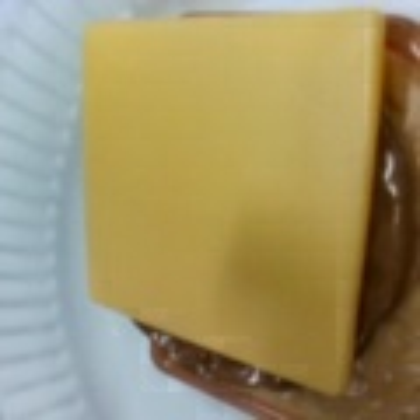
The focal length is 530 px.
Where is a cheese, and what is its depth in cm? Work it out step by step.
Position in the image: (229, 162)
Edges: (216, 347), (236, 19)
Size in the image = √((236 − 216)² + (347 − 19)²) = 329 px
True size ≈ 6.1 cm
Distance = focal length × true size ÷ size in the image = 530 × 6.1 ÷ 329 = 9.8 cm
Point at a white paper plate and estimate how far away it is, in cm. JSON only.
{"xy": [64, 355], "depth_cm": 16.1}
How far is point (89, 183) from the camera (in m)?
0.116
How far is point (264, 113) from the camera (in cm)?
8.9
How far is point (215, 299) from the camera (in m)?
0.102
